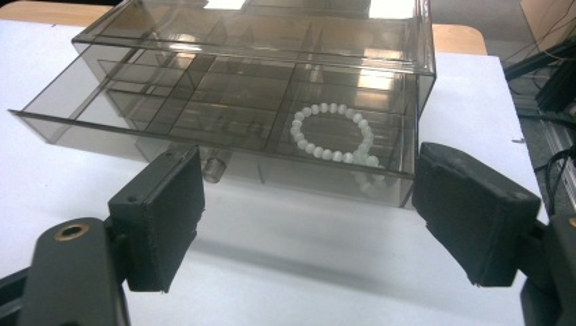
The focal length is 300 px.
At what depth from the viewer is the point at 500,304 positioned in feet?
0.601

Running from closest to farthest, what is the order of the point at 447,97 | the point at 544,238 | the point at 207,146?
the point at 544,238 → the point at 207,146 → the point at 447,97

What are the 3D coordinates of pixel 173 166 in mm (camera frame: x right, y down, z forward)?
(-33, 1, 84)

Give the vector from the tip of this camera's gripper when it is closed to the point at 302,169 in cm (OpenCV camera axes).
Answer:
(-0.2, -0.6, 2.8)

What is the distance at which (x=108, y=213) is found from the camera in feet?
0.774

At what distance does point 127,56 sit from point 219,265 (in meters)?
0.166

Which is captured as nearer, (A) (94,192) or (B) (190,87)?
(B) (190,87)

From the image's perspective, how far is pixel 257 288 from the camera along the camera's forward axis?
0.196 meters

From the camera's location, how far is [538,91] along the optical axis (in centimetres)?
127.6

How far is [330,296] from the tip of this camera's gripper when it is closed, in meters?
0.113

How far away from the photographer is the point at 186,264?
0.684 feet

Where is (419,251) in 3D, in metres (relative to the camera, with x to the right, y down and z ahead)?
(0.093, 0.062, 0.205)

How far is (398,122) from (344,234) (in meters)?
0.088

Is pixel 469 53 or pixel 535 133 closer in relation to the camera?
pixel 469 53

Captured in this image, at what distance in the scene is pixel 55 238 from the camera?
64mm

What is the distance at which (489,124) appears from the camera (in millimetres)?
271

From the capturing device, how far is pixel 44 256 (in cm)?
5.9

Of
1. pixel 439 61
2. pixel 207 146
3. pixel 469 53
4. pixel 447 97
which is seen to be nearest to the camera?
pixel 207 146

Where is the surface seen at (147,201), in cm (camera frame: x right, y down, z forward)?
(-3.2, 0.9, 6.8)

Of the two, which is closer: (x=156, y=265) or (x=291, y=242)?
(x=156, y=265)

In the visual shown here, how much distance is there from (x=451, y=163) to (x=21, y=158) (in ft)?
1.172

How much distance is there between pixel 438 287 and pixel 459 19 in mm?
1867

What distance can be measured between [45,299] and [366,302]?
0.585 ft

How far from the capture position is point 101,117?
0.695 feet

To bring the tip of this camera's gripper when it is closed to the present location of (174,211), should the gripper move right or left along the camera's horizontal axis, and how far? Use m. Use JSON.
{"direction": "left", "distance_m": 0.039}

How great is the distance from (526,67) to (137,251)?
1.483m

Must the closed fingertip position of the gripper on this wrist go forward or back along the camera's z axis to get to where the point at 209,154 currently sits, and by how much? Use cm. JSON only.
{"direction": "forward", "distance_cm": 3.6}
